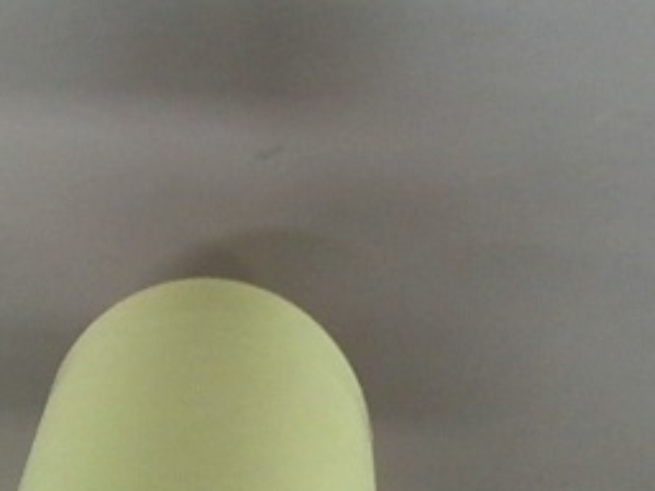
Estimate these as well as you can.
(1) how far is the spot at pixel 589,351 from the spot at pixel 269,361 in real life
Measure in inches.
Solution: About 5.4in
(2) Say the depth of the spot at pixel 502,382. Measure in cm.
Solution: About 28.2cm
